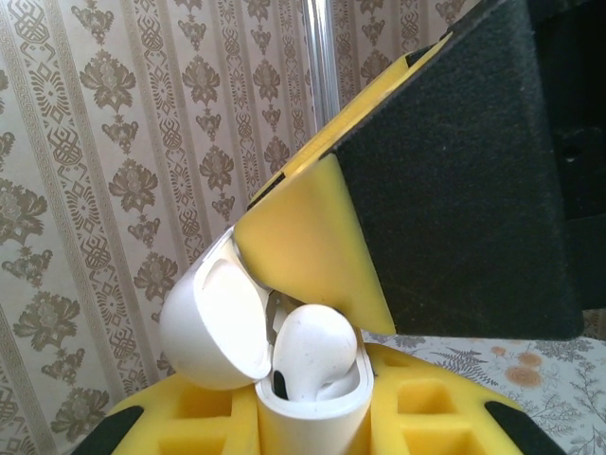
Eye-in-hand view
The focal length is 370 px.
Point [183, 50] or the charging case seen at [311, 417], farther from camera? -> point [183, 50]
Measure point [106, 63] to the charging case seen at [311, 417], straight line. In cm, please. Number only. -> 53.4
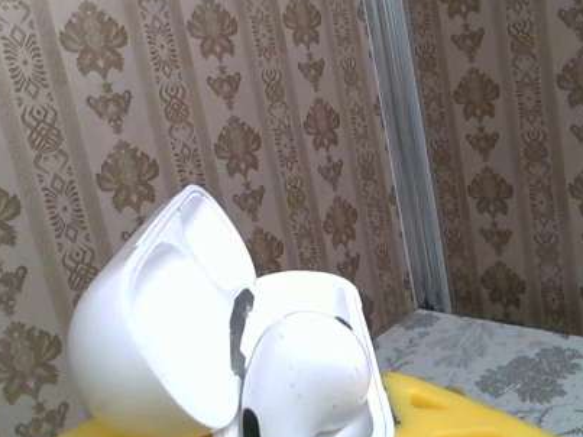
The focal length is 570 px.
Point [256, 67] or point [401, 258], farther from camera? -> point [401, 258]
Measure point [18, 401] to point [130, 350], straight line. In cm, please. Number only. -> 52.0
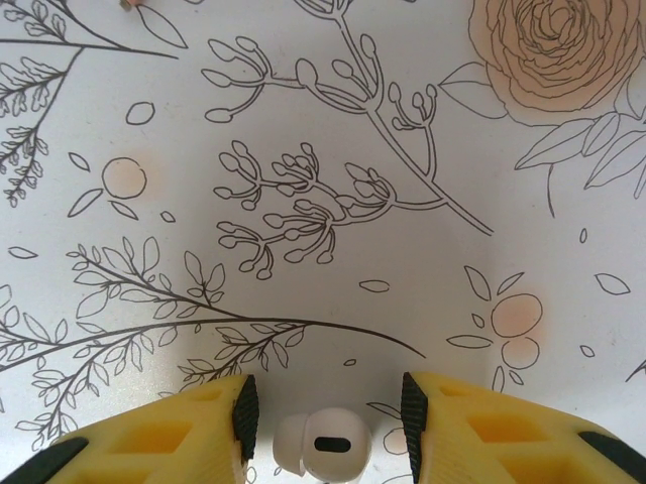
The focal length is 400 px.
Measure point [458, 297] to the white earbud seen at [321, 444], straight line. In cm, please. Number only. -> 4.5
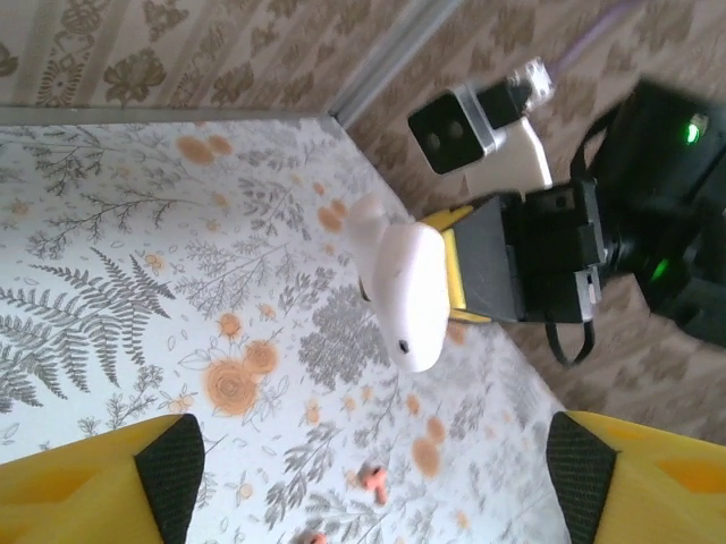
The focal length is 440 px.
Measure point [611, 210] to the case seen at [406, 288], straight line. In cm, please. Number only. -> 17.8
